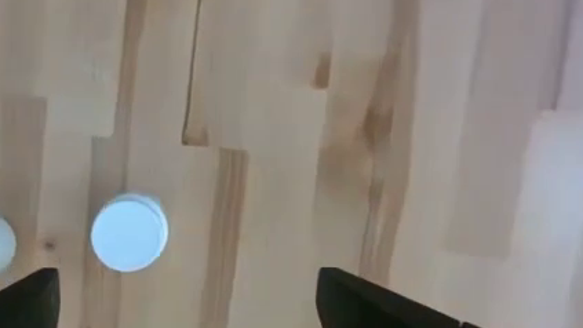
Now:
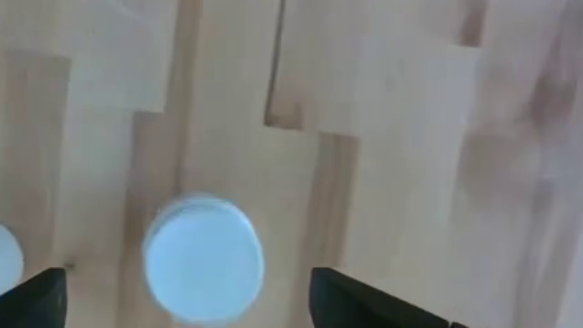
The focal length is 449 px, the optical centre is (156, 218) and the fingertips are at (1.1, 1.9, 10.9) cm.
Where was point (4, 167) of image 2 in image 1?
[0, 175]
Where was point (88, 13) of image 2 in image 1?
[59, 67]
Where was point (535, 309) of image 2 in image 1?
[374, 270]
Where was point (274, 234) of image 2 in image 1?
[191, 219]
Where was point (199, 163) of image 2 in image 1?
[138, 170]
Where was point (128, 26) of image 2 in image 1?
[87, 77]
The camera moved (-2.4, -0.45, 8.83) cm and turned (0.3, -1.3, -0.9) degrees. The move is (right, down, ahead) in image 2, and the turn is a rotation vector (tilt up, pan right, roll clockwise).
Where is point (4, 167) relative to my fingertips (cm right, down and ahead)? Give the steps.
Same point in image 1: (0, 175)
Lens distortion: small
Without the rotation = (0, 175) rotated by (-0.3, 1.3, 0.9) degrees = (12, 175)
Shift in x = 12 - 4 = 8 px, too small to triangulate
Depth by eye ≈ 20.4 cm
Right of the camera = (x - centre x) × depth / focal length = (4 - 156) × 20.4 / 449 = -6.9 cm
Down from the camera = (y - centre y) × depth / focal length = (167 - 218) × 20.4 / 449 = -2.3 cm
Offset = (right, down, depth) - fingertips = (-6.9, -2.3, 20.4) - (1.1, 1.9, 10.9) = (-8.0, -4.2, 9.5) cm
Is that point where the fingertips would close? no
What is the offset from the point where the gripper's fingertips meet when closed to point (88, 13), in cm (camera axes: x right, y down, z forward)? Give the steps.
Same point in image 1: (59, 67)
Lens distortion: small
Without the rotation = (59, 67) rotated by (-0.3, 1.3, 0.9) degrees = (72, 69)
Shift in y = 69 - 13 = 56 px
Pixels from centre = 69 - 218 = -149 px
Depth = (focal length × move down - pixels from centre × move ahead) / shift = (449 × (-0.45) - (-149) × 8.83) / 56 = (-202.05 - (-1315.67)) / 56 = 1113.62 / 56 = 19.9 cm
Right of the camera = (x - centre x) × depth / focal length = (88 - 156) × 19.9 / 449 = -3.0 cm
Down from the camera = (y - centre y) × depth / focal length = (13 - 218) × 19.9 / 449 = -9.1 cm
Offset = (right, down, depth) - fingertips = (-3.0, -9.1, 19.9) - (1.1, 1.9, 10.9) = (-4.1, -11.0, 9.0) cm
Is that point where the fingertips would close? no
